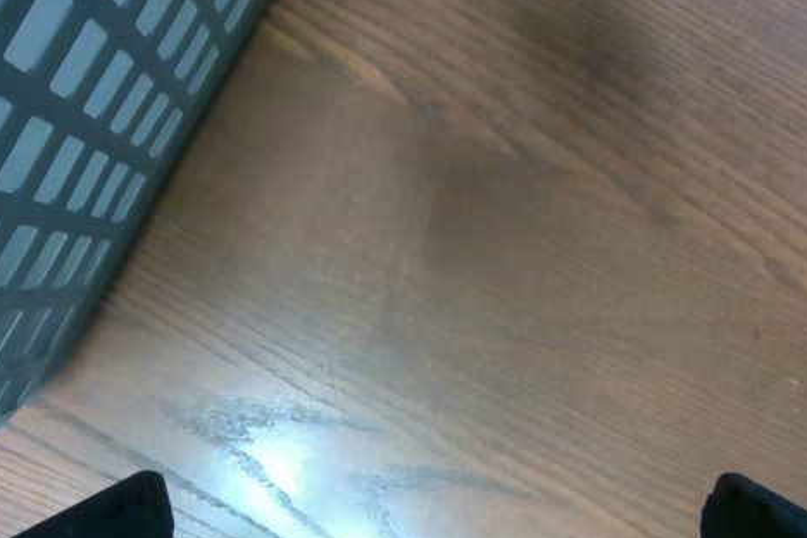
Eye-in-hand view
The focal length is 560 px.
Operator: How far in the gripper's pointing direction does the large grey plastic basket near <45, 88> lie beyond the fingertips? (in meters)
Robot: about 0.118m
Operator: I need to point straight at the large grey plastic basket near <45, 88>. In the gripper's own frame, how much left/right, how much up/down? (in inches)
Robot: 4.9in left / 2.2in up
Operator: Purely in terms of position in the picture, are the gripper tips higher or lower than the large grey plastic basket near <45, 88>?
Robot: lower
